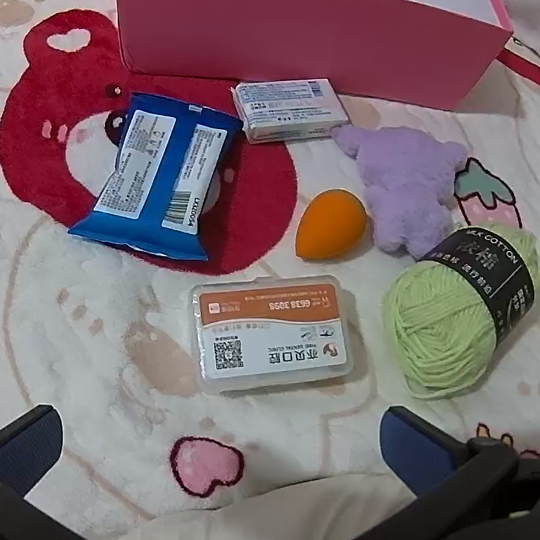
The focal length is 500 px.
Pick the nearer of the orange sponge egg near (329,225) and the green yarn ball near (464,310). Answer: green yarn ball
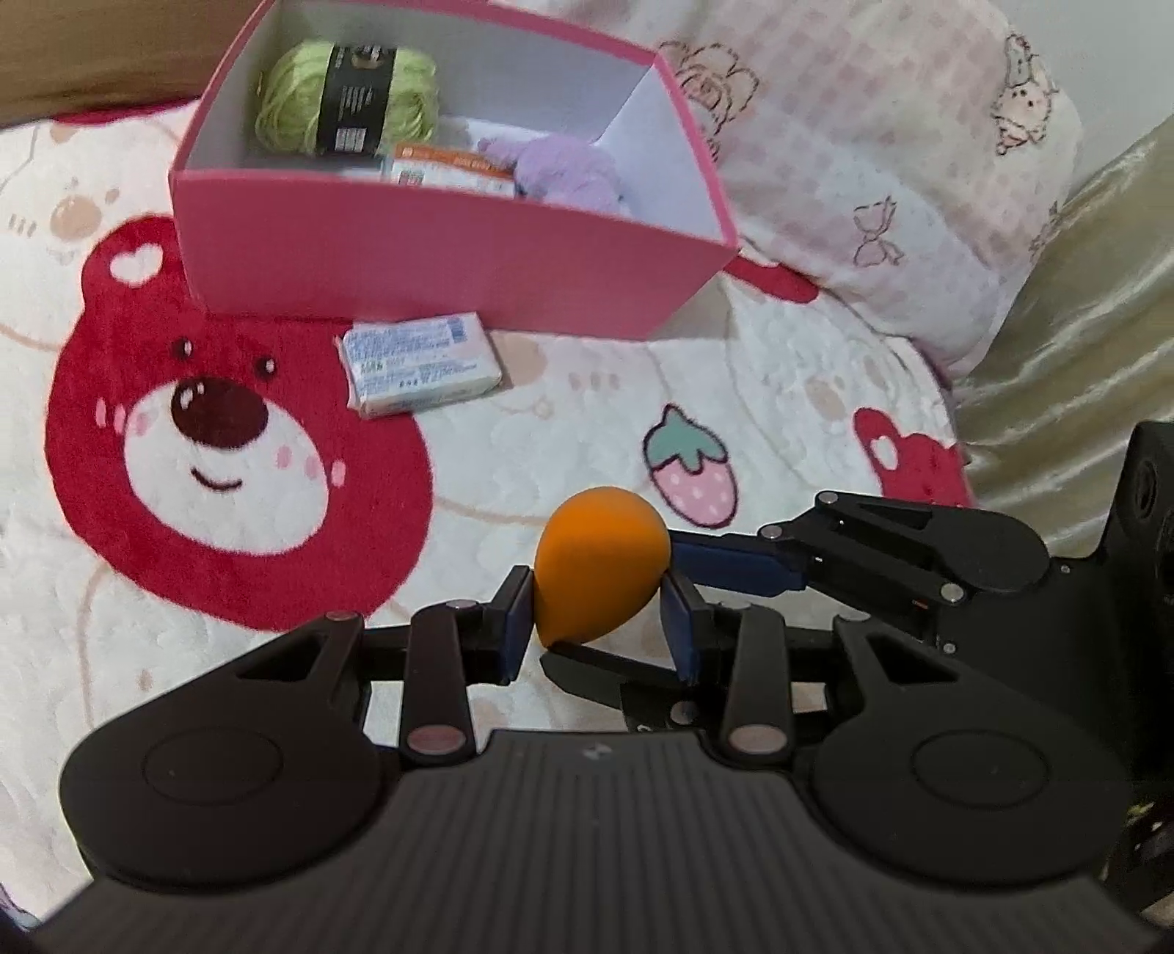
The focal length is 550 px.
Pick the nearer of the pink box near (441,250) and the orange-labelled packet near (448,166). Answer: pink box
